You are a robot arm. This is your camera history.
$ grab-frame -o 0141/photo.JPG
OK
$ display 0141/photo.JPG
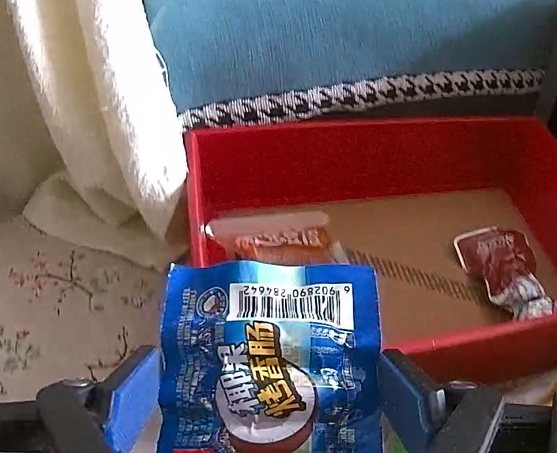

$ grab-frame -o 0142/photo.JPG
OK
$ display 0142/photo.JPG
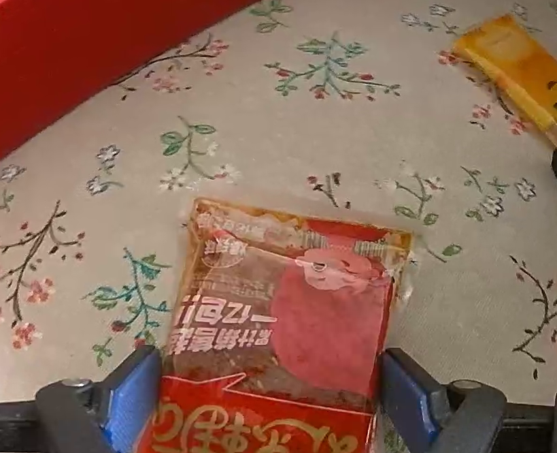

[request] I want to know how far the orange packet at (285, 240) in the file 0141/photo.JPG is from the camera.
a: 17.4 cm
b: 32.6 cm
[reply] b
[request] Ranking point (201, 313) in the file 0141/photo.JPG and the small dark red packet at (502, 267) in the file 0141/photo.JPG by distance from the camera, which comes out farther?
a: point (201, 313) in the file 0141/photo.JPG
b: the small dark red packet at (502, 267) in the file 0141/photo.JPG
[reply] b
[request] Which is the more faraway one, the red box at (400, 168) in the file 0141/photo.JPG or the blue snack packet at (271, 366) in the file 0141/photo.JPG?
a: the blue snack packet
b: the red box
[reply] b
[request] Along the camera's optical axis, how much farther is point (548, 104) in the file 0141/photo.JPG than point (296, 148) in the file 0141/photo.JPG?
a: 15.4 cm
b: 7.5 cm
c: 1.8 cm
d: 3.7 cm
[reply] b
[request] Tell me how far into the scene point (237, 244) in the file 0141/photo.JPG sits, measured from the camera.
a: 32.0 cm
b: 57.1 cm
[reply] a
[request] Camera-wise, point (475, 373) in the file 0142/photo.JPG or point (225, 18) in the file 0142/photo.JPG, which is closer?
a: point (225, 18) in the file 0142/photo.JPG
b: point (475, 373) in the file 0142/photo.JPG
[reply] b
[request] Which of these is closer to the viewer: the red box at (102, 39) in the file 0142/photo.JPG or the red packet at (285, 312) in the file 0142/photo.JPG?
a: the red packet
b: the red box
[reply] a
